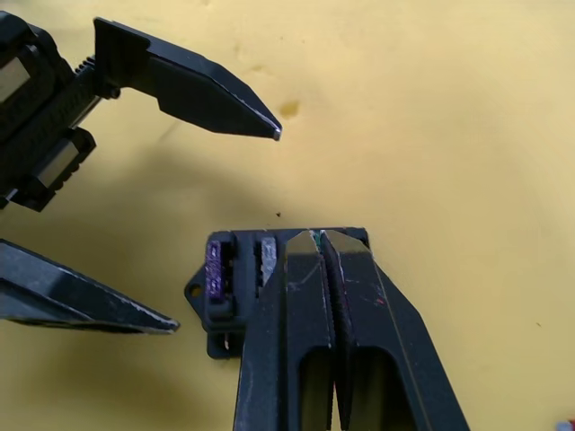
depth to the spot at (214, 285) ... 4.6 in
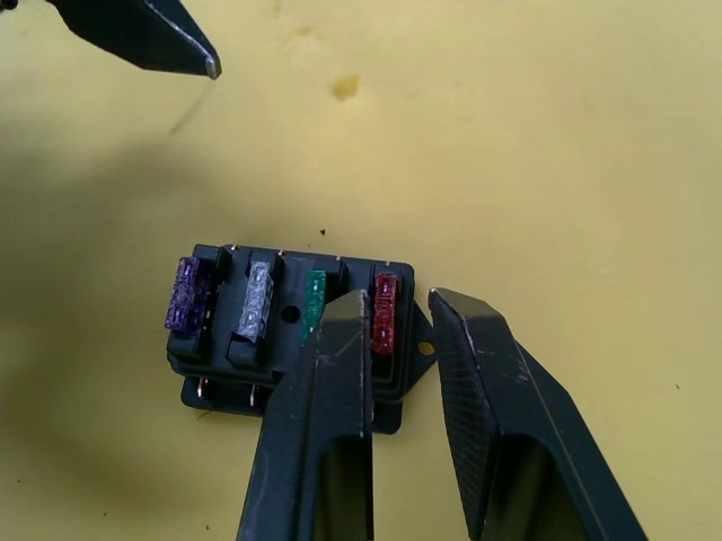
depth to the spot at (431, 355) ... 5.2 in
